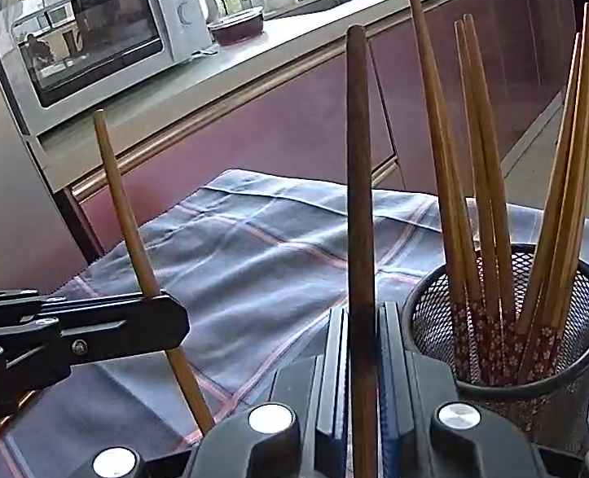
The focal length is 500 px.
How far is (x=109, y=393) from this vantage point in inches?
14.09

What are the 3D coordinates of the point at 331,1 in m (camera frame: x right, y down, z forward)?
(0.101, -0.739, 1.435)

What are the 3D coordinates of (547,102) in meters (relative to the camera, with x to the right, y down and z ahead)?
(1.100, -0.592, 1.927)

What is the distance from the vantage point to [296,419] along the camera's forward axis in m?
0.082

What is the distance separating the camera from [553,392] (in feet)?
0.509

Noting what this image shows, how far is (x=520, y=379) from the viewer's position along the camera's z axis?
0.662 ft

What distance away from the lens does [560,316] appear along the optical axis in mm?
191

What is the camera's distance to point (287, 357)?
13.19 inches

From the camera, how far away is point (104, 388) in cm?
36.3

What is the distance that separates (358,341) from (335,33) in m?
0.974

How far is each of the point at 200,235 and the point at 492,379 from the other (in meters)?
0.350

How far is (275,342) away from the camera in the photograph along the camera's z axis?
1.163 feet

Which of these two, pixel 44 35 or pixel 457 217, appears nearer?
pixel 457 217

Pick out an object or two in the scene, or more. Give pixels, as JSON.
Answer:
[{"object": "light chopstick", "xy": [130, 222]}, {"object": "darker brown chopstick", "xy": [360, 256]}]

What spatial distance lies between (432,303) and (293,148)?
776 mm

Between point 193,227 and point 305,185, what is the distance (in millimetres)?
126

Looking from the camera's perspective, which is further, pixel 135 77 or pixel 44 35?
pixel 135 77

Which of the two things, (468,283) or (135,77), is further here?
(135,77)
